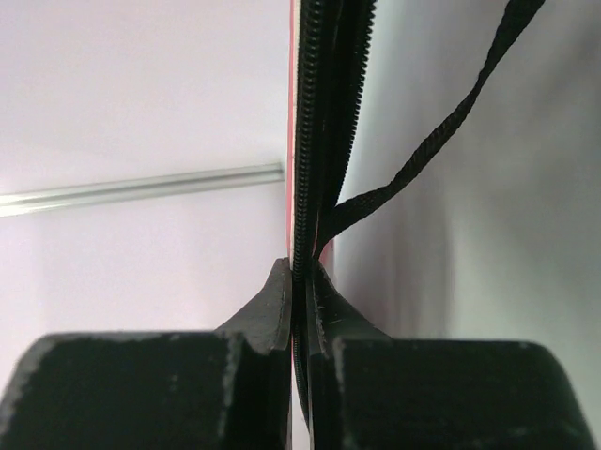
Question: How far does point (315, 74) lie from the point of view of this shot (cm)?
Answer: 7.5 centimetres, roughly.

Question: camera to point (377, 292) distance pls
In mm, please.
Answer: Close to 289 millimetres.

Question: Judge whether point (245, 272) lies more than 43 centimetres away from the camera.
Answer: Yes

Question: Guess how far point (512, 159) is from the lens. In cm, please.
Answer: Approximately 14.2 centimetres.

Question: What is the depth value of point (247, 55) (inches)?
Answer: Roughly 13.2 inches from the viewpoint.

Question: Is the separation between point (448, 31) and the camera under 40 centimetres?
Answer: Yes

